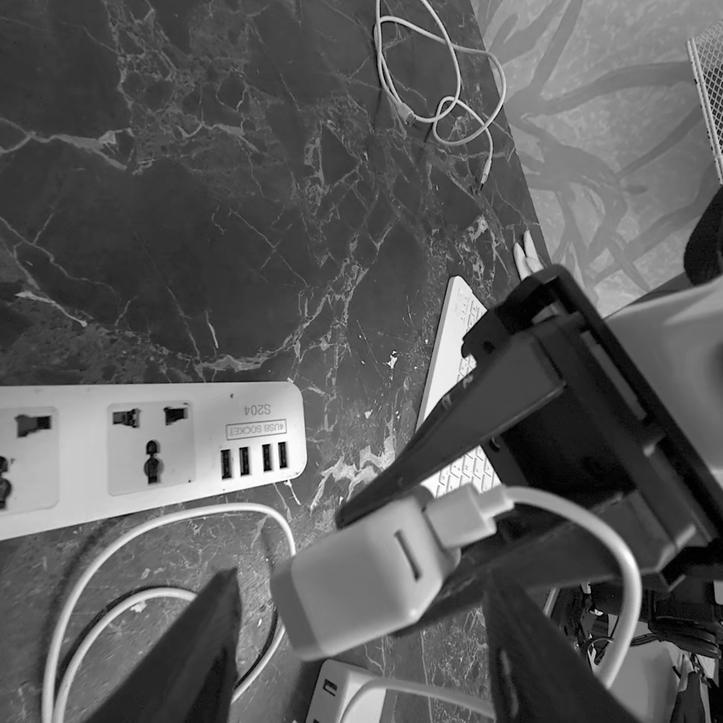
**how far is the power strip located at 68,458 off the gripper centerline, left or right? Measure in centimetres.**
10.9 centimeters left

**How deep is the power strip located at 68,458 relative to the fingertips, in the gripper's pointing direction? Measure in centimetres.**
5.7 centimeters

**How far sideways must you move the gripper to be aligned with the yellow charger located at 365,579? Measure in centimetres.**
0.1 centimeters right

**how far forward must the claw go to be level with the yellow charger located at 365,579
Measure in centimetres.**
0.8 centimeters

